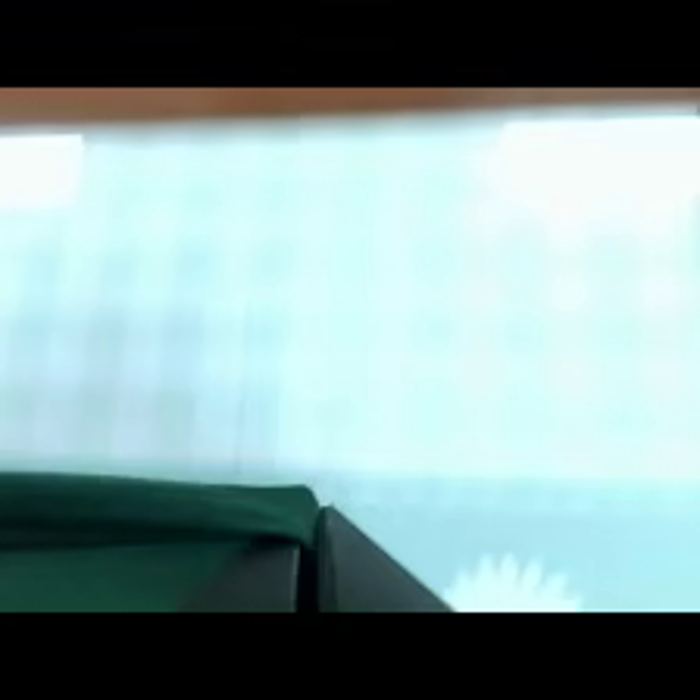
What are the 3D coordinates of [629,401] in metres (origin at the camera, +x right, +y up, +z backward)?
(0.272, -0.010, -0.598)

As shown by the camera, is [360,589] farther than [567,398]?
No

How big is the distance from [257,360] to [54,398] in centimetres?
19.5

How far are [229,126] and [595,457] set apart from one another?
472 millimetres

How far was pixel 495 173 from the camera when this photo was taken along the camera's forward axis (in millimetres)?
677

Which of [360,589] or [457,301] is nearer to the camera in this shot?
[360,589]

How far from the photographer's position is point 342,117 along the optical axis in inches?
28.05

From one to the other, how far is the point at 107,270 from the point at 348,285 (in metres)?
0.238

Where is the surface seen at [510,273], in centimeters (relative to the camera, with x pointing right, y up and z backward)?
(18.7, 10.5, -64.7)

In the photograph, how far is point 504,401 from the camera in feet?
2.009

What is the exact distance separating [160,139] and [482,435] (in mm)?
439

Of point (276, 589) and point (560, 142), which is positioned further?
point (560, 142)

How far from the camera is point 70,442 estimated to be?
656 millimetres

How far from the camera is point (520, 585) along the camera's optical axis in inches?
22.20

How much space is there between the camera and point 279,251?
2.243ft

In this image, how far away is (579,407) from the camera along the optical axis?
0.602 metres

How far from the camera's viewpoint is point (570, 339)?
622 millimetres

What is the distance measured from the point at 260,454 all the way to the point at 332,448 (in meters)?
0.064

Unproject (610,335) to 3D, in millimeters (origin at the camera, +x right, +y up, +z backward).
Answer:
(264, 46, -618)

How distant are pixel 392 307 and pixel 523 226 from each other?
0.142 m

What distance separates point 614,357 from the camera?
0.612 metres
